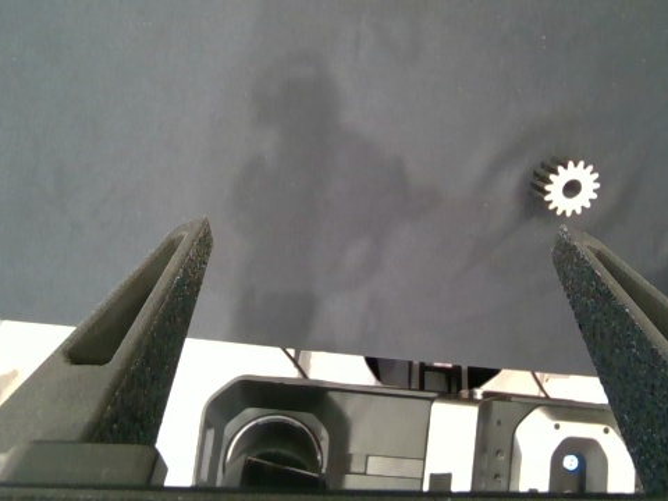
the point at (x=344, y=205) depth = 35.6 centimetres
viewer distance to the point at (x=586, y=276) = 10.6 centimetres
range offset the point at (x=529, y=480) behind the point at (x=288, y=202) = 15.1 centimetres
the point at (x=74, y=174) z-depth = 33.7 centimetres
